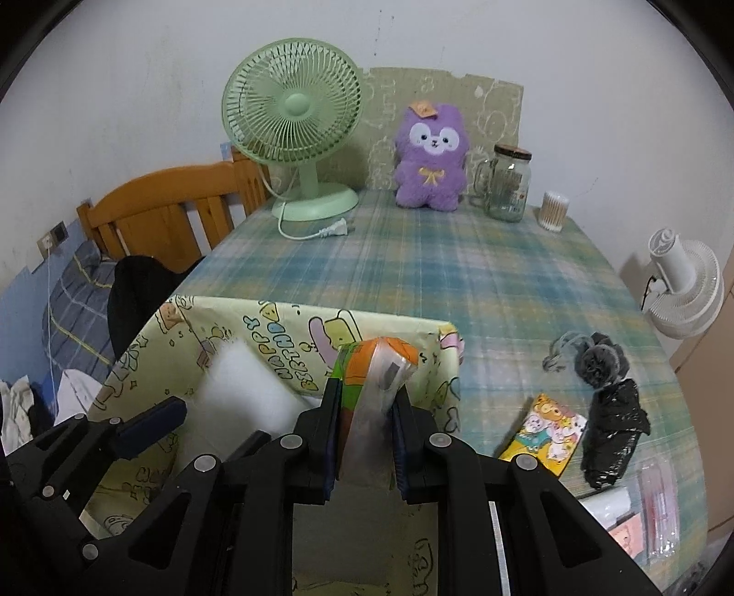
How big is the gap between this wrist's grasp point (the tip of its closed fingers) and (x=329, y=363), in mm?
49

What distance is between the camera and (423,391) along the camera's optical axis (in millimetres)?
145

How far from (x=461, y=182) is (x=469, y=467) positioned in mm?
515

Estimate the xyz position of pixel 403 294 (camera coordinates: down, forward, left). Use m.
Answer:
(-0.025, 0.317, -0.043)

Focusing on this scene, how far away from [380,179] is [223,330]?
51.9 centimetres

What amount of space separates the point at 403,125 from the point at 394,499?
0.557 m

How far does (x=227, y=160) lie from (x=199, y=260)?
0.346 metres

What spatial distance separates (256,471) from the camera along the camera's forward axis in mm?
64

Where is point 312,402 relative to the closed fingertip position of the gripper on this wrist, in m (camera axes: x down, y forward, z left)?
(0.027, 0.070, 0.039)

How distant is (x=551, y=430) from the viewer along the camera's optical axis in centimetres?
16.0

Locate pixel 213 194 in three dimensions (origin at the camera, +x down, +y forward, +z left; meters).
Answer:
(-0.311, 0.598, 0.386)

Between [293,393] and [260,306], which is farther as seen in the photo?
[293,393]

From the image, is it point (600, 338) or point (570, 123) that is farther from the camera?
point (570, 123)

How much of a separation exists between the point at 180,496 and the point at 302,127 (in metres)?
0.428

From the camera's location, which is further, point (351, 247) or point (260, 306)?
point (351, 247)

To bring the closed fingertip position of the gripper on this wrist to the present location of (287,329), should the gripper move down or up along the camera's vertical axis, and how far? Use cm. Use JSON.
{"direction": "up", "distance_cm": 2.8}

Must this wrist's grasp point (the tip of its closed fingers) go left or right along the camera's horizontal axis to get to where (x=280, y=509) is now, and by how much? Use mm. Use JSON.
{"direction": "left", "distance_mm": 21}

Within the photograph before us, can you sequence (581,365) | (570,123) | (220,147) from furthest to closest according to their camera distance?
1. (220,147)
2. (570,123)
3. (581,365)

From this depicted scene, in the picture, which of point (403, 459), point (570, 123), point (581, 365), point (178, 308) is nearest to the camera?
point (403, 459)

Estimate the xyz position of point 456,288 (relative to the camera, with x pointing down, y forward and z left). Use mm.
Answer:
(-32, 321, -109)

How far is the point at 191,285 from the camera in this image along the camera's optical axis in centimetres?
35.1

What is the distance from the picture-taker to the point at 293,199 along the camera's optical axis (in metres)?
0.509

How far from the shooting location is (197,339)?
19.0cm

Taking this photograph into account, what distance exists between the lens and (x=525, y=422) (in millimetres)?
174

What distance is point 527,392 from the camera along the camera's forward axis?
8.46 inches

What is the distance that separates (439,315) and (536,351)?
110 mm

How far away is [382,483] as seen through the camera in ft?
0.305
